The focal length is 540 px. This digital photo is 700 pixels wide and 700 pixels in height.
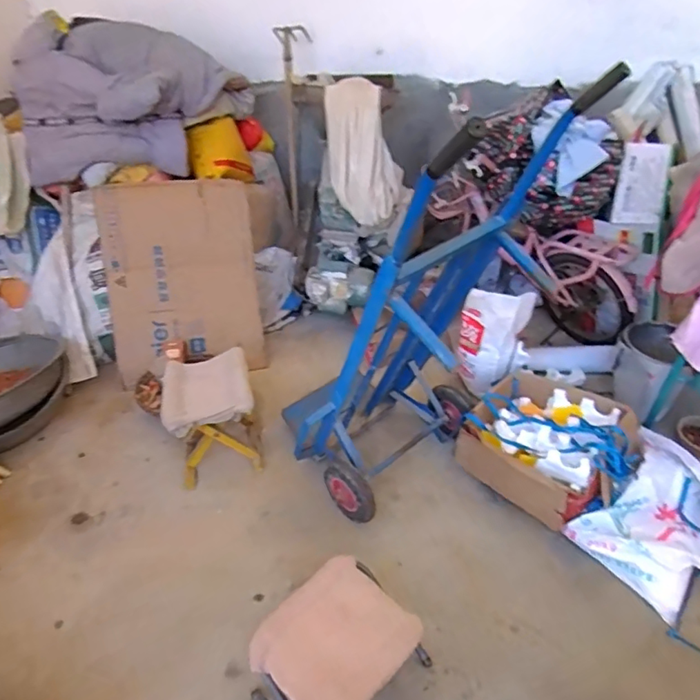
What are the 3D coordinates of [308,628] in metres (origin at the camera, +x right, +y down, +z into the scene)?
(-0.091, 0.609, 1.179)

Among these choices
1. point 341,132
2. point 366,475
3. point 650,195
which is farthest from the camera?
point 341,132

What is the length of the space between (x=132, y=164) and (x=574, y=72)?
1.832m

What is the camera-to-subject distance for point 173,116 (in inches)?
77.13

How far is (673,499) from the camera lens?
5.111ft

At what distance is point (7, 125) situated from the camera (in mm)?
1945

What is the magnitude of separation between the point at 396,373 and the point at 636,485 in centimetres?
76.4

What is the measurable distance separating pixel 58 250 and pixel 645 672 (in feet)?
7.531

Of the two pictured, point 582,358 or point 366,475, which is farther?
point 582,358

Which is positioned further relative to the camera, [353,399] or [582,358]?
[582,358]

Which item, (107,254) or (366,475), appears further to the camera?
(107,254)

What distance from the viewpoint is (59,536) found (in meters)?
1.585

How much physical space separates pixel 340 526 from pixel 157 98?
155.4 centimetres

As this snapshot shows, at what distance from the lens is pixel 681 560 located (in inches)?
54.93

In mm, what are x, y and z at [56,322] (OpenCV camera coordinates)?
(-1146, -106, 2103)

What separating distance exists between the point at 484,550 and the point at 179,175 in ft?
5.674

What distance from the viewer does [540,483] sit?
62.01 inches

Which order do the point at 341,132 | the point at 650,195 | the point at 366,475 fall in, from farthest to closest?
the point at 341,132 → the point at 650,195 → the point at 366,475

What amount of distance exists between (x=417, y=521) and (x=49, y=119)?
1.867 meters

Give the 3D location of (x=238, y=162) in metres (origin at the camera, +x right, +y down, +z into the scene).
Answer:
(-0.457, -0.768, 2.209)

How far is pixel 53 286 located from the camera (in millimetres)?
2089

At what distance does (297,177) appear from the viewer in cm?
238.5

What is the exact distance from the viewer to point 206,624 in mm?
1430
